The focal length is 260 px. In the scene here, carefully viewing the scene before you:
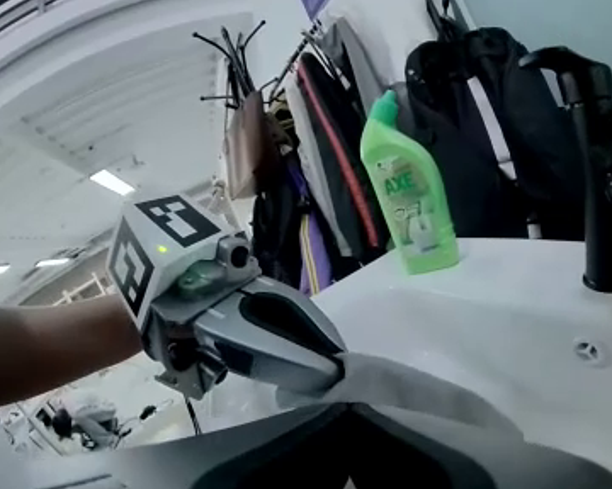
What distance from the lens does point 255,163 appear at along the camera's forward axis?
2.650 ft

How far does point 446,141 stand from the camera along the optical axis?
399 millimetres

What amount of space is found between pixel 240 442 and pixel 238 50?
4.069ft

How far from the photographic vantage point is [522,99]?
0.322 meters

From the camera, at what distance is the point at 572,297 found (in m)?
0.148

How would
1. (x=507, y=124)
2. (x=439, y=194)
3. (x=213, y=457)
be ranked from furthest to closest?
1. (x=507, y=124)
2. (x=439, y=194)
3. (x=213, y=457)

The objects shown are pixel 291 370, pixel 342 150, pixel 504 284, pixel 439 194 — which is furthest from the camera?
pixel 342 150

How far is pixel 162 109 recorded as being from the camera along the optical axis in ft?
8.657

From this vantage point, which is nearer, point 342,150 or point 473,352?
point 473,352

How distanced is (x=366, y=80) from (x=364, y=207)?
34.1 cm

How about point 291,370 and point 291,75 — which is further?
point 291,75

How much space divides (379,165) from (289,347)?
0.819 ft

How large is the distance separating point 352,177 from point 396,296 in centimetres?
48.3

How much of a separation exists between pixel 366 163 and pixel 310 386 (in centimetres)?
27.3

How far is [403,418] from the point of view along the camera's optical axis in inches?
3.00

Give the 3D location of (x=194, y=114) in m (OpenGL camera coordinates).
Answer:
(-1.424, 1.637, -3.071)

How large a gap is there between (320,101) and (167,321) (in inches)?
29.51

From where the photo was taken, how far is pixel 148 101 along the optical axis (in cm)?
238.1

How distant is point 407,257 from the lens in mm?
336

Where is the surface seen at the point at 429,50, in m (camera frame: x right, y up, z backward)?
(0.243, 0.426, -0.447)

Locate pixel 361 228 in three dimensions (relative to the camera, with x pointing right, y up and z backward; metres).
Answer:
(0.164, 0.050, -0.761)

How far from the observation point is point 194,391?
191 millimetres

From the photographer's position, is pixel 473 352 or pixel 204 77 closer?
pixel 473 352
